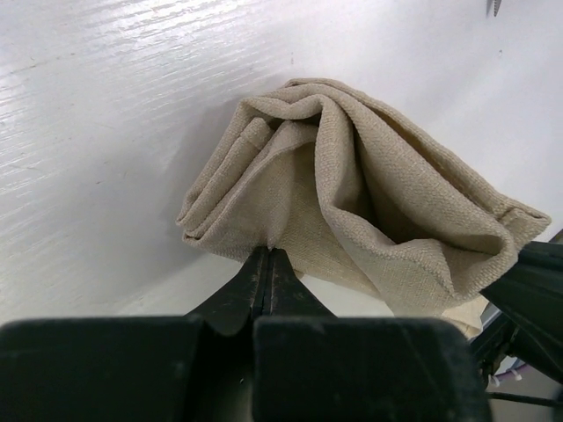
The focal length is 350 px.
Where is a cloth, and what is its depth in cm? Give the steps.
Position in the image: (319, 173)
Endpoints: (217, 146), (516, 255)
Apparent size = √((516 - 217)² + (255 - 146)²) = 318 px
Physical size ≈ 10.7 cm
Distance from the camera = focal length × physical size / apparent size = 350 × 10.7 / 318 = 11.8 cm
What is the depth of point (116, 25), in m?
0.115
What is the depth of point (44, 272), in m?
0.129
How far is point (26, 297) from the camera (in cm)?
12.9
